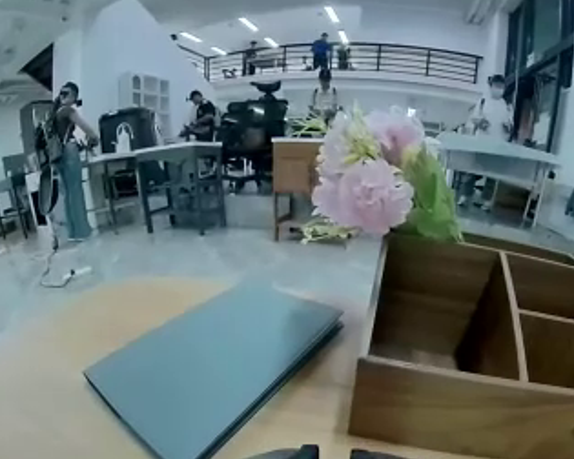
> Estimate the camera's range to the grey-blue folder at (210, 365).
Around 21.0 cm.
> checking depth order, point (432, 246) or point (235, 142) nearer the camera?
Point (432, 246) sits closer.
